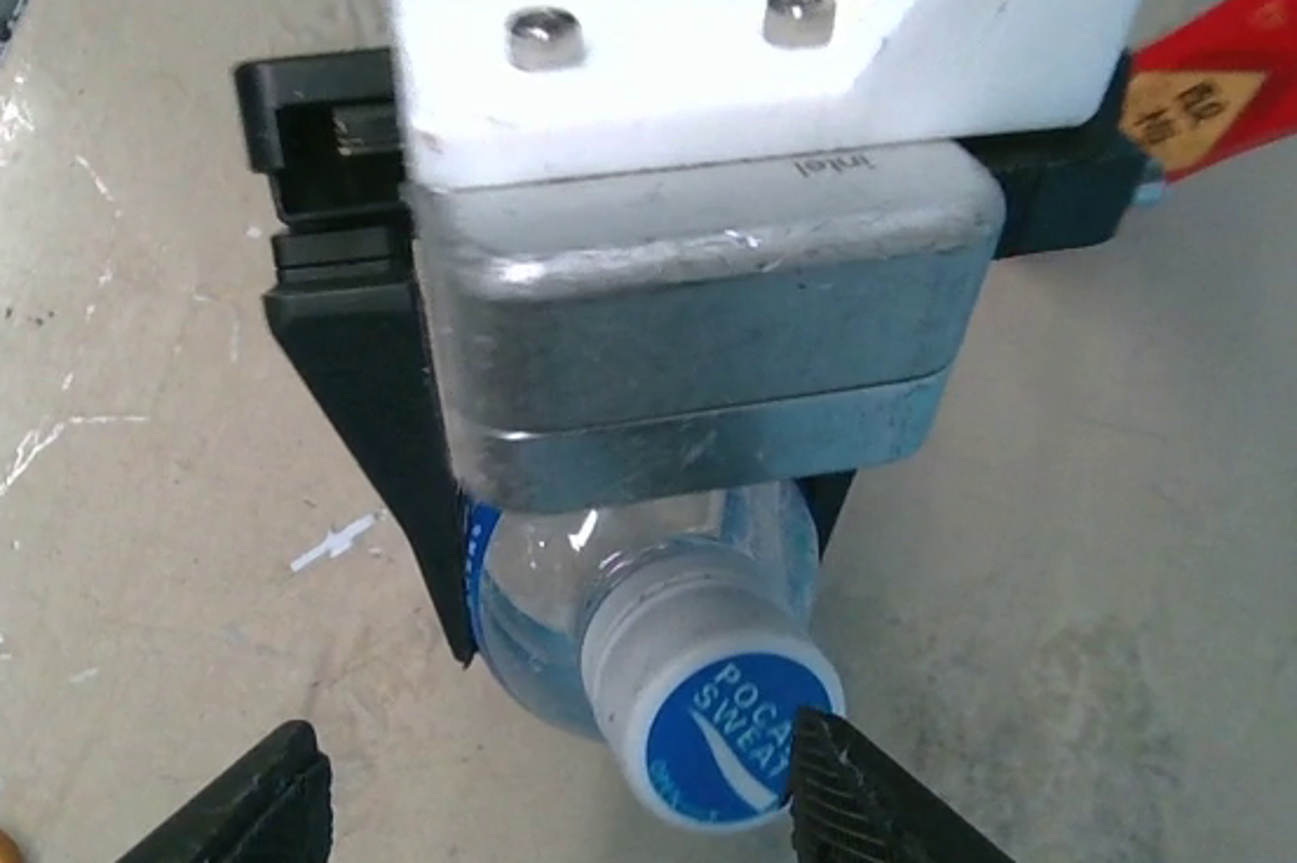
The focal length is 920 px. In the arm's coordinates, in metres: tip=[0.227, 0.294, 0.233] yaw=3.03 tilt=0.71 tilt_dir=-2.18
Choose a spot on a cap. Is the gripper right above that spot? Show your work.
Cap: pixel (700, 674)
Spot straight below the gripper: (304, 629)
Error right in the image ≈ 0.020 m
Error up in the image ≈ 0.008 m, after correcting for the viewing angle (in raw pixels, the point is below the landing spot)
Image right, in the arm's axes = (cos(yaw), sin(yaw)) = (cos(3.03), sin(3.03)) = (-0.994, 0.111)
Image up, in the arm's axes = (-sin(yaw), cos(yaw)) = (-0.111, -0.994)
Move = error right × image right + error up × image up = 0.020 × (-0.994, 0.111) + 0.008 × (-0.111, -0.994) = (-0.021, -0.006) m
Target = tip + move = (0.227, 0.294) + (-0.021, -0.006) = (0.206, 0.288) m
Distance to move = √((-0.021)² + (-0.006)²) = 0.022 m
Lined up (within 0.02 m)? 0.022 ≥ 0.02, so no
